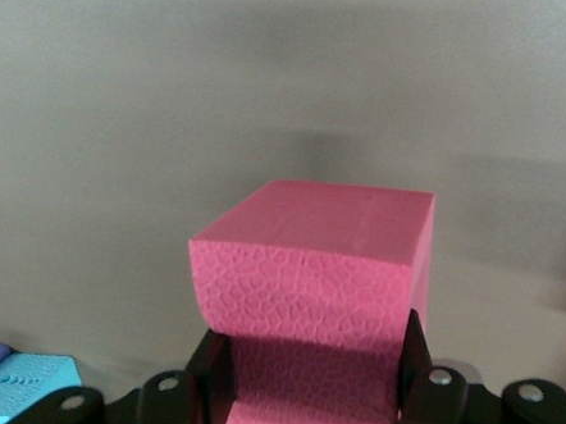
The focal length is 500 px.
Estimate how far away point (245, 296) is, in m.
0.128
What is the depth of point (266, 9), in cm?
26.9
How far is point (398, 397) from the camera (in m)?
0.128
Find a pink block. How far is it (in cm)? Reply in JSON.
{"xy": [311, 272], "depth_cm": 12.1}
